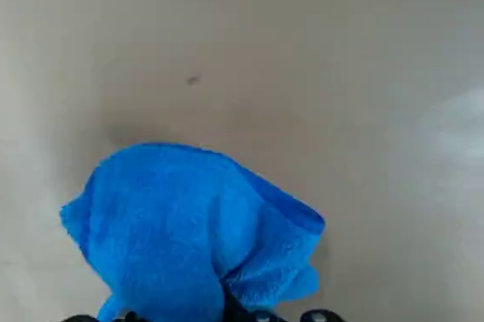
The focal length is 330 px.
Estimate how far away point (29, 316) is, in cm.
19.5
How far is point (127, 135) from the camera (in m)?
0.17
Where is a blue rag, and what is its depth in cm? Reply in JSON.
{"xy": [173, 222], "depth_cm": 11.4}
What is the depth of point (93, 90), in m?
0.16
